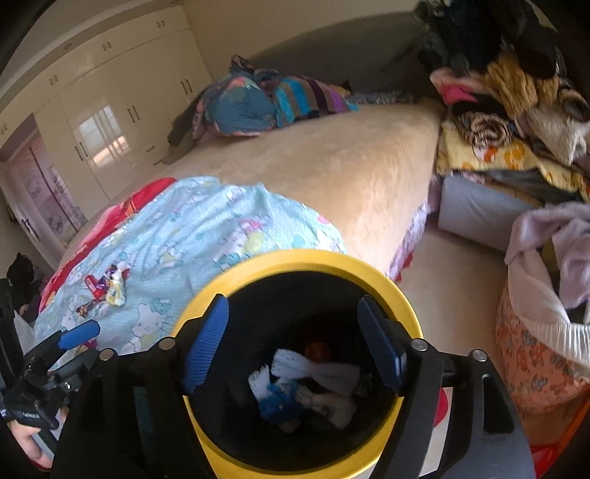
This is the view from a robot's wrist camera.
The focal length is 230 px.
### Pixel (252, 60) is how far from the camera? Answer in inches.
64.7

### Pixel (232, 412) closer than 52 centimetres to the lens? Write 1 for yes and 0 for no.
1

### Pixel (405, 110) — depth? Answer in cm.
78.8

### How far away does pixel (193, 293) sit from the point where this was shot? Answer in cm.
29.7

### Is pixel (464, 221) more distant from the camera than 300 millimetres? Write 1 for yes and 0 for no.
1

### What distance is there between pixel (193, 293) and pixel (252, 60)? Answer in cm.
227.9

